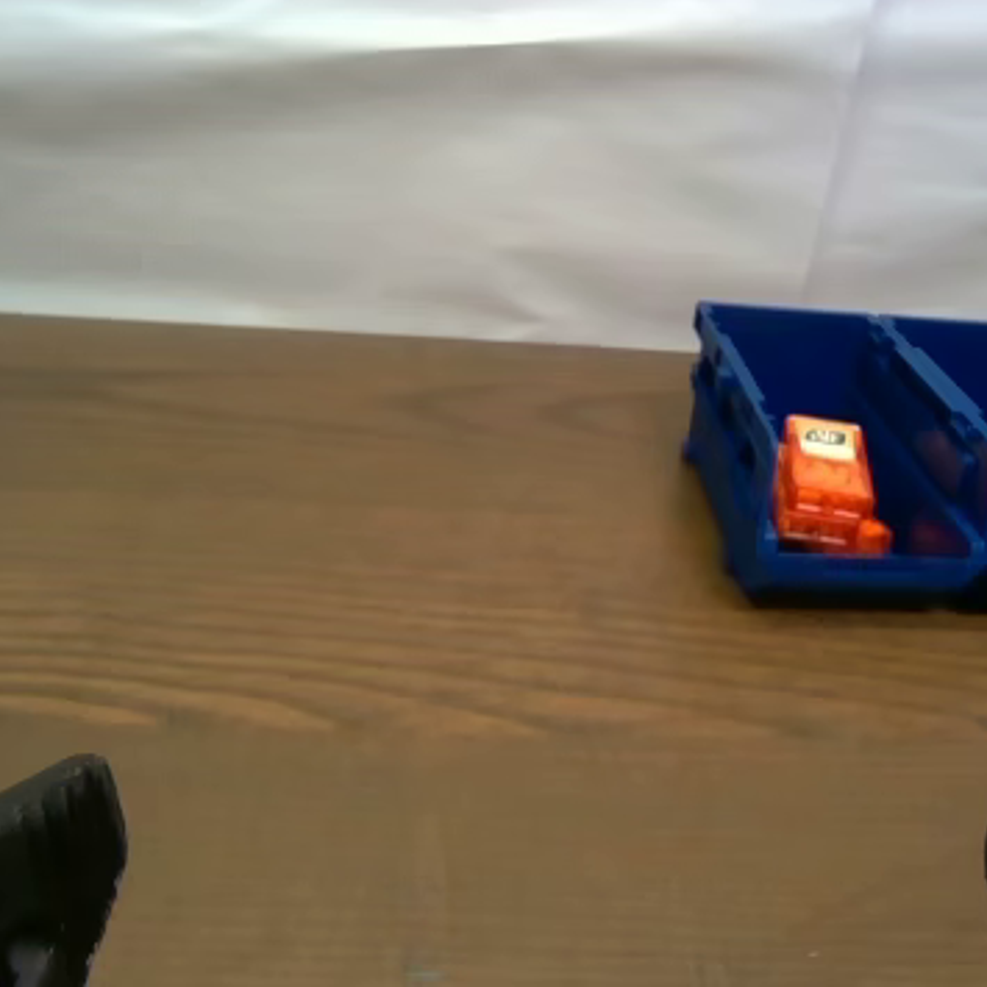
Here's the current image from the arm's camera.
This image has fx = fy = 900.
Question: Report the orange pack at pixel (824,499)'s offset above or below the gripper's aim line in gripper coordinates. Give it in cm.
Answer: It's 10.9 centimetres down.

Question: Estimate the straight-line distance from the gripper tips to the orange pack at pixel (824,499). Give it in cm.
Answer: I'd put it at 33.2 centimetres.

